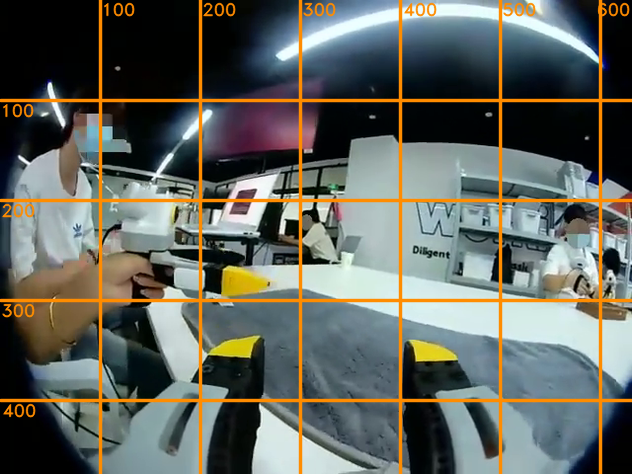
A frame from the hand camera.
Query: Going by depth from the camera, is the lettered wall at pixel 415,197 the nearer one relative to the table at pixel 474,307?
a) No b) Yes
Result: a
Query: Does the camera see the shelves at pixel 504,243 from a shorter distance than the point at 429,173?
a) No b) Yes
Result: b
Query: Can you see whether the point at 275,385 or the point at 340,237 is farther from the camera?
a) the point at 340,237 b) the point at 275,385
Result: a
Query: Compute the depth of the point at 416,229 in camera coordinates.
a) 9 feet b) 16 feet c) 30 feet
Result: a
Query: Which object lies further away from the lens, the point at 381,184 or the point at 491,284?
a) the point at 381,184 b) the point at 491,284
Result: a
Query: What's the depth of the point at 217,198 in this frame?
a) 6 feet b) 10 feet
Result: b
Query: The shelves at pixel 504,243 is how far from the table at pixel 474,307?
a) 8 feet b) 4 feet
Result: a
